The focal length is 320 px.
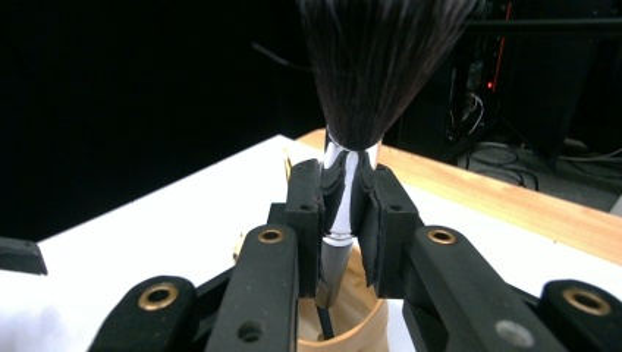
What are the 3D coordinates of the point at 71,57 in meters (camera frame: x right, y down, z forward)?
(-0.600, -0.296, 0.793)

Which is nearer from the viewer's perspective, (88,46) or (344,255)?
(344,255)

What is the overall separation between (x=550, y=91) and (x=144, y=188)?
163.6cm

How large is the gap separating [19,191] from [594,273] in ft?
3.662

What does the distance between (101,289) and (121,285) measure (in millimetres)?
17

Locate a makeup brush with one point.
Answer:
(374, 66)

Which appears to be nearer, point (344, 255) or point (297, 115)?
point (344, 255)

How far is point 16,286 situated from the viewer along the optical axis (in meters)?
0.311

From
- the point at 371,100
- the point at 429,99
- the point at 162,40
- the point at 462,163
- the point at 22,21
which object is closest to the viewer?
the point at 371,100

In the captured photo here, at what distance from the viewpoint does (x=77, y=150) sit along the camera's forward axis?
2.815ft

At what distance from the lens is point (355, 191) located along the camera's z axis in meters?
0.087

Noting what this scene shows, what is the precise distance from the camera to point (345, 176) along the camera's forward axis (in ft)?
0.279

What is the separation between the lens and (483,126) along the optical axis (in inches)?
67.05

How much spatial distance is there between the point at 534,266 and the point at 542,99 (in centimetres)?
149.0

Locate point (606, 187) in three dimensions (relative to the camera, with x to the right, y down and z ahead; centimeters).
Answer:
(132.8, 4.9, 142.0)

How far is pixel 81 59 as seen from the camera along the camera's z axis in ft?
2.643

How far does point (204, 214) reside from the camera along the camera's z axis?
37.7 centimetres

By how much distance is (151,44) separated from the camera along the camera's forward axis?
2.907 feet
